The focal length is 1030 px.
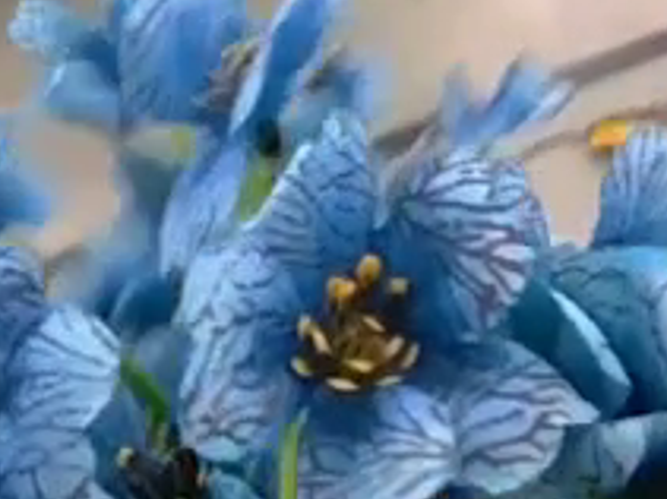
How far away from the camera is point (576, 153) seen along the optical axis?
76.55 inches

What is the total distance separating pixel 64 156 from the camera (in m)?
2.103

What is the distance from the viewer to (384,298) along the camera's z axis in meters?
0.088

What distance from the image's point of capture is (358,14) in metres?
2.349

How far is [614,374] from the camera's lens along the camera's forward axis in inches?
3.53

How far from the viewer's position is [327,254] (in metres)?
0.087
